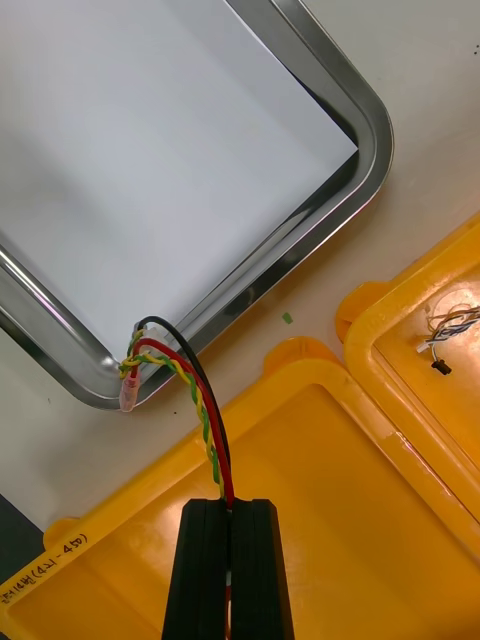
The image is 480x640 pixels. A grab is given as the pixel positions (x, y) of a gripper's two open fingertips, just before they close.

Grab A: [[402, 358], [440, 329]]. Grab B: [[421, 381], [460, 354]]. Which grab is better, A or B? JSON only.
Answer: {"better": "B", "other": "slips"}

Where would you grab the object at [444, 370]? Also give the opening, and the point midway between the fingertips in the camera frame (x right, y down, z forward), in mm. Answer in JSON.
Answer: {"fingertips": [[395, 330], [463, 386]], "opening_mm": 65, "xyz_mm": [137, 27, 270]}

